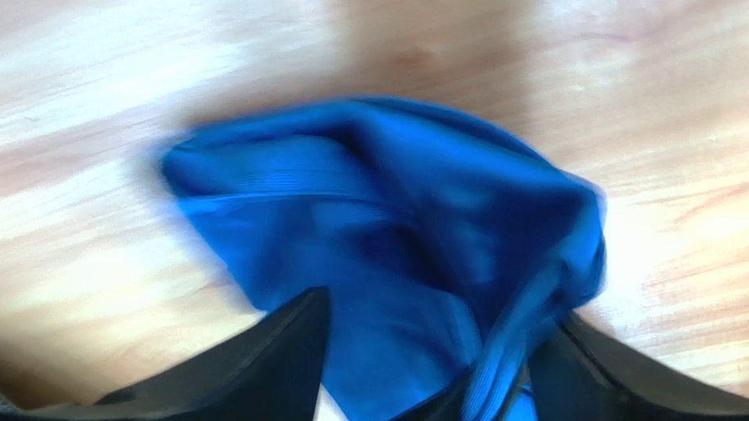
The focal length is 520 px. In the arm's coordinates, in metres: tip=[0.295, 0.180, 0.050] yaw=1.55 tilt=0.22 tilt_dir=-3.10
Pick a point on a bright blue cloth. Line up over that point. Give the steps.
Bright blue cloth: at (377, 198)
Where the gripper would land: (425, 242)
Offset right in the image ~ -0.015 m
Offset up in the image ~ 0.013 m
Image right, in the arm's axes = (cos(yaw), sin(yaw)) = (cos(1.55), sin(1.55)) = (0.021, 1.000)
Image up, in the arm's axes = (-sin(yaw), cos(yaw)) = (-1.000, 0.021)
Move = offset right * image right + offset up * image up = -0.015 * (0.021, 1.000) + 0.013 * (-1.000, 0.021) = (-0.013, -0.015) m
Goal = tip + move = (0.295, 0.180) + (-0.013, -0.015) = (0.282, 0.165) m
Distance to move = sqrt((-0.013)**2 + (-0.015)**2) = 0.01985 m
Lined up before moving (within 0.02 m)? 0.01985 < 0.02, so yes
